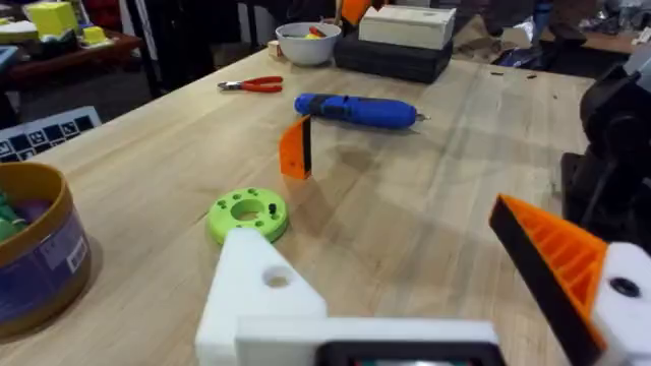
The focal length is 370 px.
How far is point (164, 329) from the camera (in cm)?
31.9
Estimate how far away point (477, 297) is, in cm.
34.6
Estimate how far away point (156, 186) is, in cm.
49.0
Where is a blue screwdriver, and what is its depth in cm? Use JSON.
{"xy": [385, 113], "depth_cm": 59.2}
